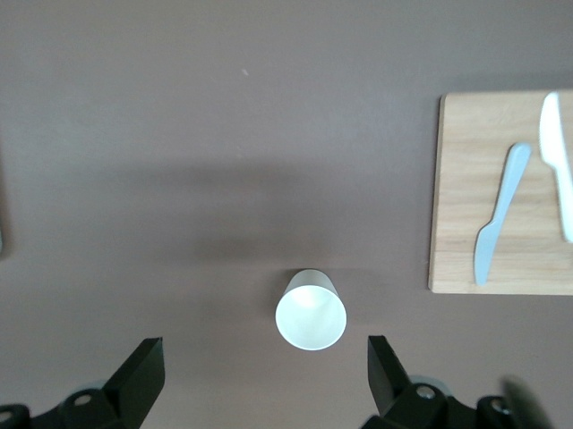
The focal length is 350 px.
What's the distance from my viewpoint to the spot at pixel (350, 176)?
=> About 41.5 cm from the camera.
Distance from the spot at pixel (350, 176) to the spot at pixel (239, 225)?
=> ~15.0 cm
From the camera, how far is the spot at pixel (473, 227)?
=> The camera is 40.6 cm from the spot at pixel (473, 227).
Which object has the greater depth, the spot at pixel (328, 62) or the spot at pixel (46, 321)?
=> The spot at pixel (46, 321) is the farther one.
What distance separates the spot at pixel (473, 227) from the spot at pixel (46, 321)?
=> Approximately 57.9 cm.
Estimate the distance that separates the spot at pixel (191, 27) and the spot at pixel (218, 130).
=> That's roughly 11.9 cm.
Tell me how far into the scene the spot at pixel (191, 27) sits, measured from the camera.
=> Maybe 39.4 cm.
How far off is the spot at pixel (218, 130) from whoever took this picture?
=> 41.5 cm or so.
